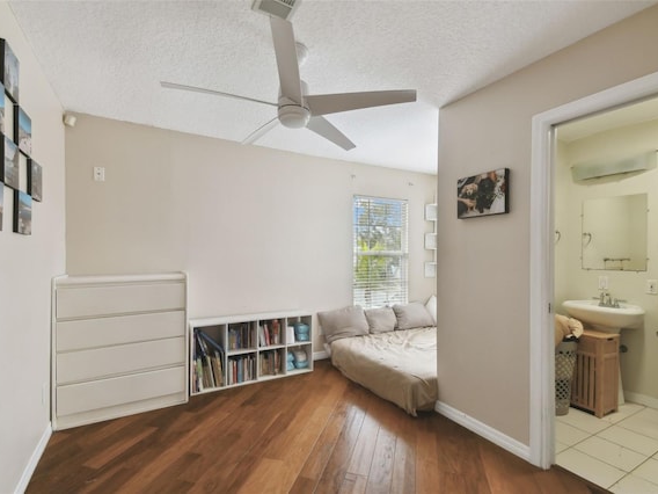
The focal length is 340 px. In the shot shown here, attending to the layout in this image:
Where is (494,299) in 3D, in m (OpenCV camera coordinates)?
(1.12, 0.36, 2.33)

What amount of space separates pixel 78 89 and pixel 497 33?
9.07ft

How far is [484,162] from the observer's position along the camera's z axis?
7.91 ft

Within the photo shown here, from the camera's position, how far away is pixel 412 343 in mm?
3727

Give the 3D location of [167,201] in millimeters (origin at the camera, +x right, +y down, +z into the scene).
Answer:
(-1525, -431, 3241)

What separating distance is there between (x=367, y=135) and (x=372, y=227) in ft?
4.81

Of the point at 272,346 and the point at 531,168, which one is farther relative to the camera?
the point at 272,346

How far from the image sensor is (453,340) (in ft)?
8.63

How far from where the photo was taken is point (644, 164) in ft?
9.70

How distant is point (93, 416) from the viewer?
8.48ft

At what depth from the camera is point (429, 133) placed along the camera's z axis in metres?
3.33

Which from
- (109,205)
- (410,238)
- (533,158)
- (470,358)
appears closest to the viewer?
(533,158)

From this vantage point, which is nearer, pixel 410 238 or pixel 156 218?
pixel 156 218

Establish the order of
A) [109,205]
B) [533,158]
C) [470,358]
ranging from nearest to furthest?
[533,158] < [470,358] < [109,205]

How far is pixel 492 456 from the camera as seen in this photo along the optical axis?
2.16 m

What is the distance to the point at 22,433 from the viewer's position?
6.05ft

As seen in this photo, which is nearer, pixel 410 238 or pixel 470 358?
pixel 470 358

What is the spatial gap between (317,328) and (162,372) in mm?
1782

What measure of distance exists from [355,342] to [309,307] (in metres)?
0.68

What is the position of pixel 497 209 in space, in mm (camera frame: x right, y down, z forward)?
(1119, -250, 2287)

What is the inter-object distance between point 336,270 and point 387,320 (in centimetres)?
88

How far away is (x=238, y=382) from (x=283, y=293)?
102 cm

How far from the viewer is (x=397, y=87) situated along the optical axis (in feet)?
7.91
